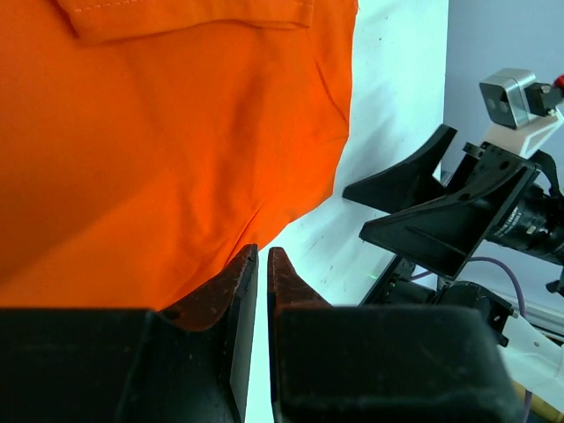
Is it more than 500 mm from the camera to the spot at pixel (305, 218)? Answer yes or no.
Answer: No
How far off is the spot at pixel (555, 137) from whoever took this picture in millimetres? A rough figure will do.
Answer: 514
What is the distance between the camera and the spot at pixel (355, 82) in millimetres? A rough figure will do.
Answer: 323
